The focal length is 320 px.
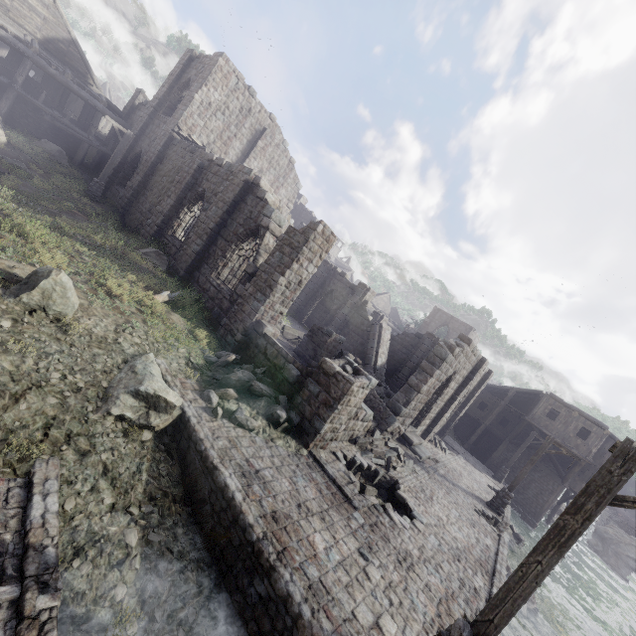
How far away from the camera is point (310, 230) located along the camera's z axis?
11.6m

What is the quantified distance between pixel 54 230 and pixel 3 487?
9.68m

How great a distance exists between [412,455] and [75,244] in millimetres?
16754

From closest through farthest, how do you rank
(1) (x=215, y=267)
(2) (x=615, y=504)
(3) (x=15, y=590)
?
1. (3) (x=15, y=590)
2. (2) (x=615, y=504)
3. (1) (x=215, y=267)

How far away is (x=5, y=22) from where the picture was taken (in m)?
19.4

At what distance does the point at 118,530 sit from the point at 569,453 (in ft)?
63.1

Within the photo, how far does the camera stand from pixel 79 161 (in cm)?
2353

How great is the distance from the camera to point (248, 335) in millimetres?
12016

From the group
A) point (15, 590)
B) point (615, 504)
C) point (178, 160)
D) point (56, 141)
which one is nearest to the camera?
point (15, 590)

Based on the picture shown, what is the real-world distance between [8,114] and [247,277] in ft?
76.3

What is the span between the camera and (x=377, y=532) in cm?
784

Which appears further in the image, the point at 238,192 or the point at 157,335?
the point at 238,192

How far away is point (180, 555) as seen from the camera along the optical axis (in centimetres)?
542

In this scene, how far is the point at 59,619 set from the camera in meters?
3.89

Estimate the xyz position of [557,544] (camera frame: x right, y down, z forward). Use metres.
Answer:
(3.33, 3.14, 4.41)

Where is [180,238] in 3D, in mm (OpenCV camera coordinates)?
(-8129, -4725, 18781)

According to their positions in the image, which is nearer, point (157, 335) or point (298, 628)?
point (298, 628)

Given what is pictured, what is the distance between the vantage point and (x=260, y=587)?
4.97m

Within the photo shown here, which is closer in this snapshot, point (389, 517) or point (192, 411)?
point (192, 411)

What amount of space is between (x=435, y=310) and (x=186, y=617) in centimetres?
4436

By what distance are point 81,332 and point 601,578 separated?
139 feet

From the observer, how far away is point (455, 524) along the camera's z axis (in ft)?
37.8

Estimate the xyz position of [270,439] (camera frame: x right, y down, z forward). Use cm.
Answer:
(-126, 325, 849)
